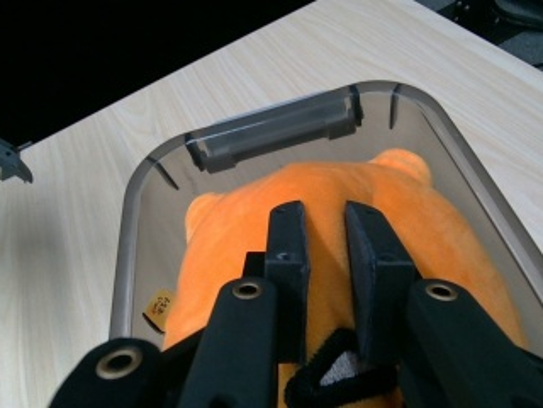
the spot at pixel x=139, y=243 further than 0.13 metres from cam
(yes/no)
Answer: Yes.
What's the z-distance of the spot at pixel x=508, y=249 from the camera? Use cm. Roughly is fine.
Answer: About 13 centimetres.
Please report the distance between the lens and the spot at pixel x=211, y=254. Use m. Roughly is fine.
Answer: About 0.10 metres.
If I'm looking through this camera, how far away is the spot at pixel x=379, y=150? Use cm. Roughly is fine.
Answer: About 22 centimetres.
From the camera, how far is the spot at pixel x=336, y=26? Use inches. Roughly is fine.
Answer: About 18 inches.
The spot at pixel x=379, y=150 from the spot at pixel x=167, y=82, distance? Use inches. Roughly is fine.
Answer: About 13 inches.
